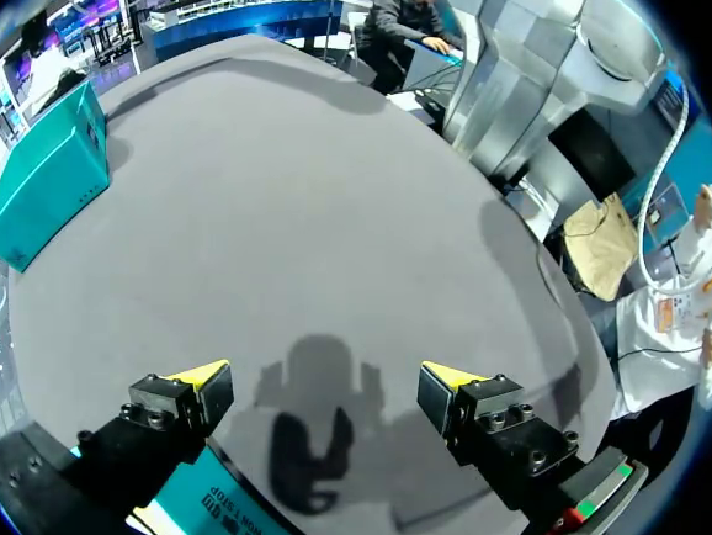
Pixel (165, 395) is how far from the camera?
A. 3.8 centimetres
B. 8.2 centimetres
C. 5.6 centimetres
C
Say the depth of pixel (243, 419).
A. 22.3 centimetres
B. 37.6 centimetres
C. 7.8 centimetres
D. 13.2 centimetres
A
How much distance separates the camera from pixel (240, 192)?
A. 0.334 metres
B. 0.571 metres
A
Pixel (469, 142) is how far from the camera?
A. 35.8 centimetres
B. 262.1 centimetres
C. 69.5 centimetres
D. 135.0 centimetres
C
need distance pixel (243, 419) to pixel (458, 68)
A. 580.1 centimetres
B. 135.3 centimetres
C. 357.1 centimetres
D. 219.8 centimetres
B
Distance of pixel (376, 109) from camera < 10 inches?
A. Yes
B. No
B
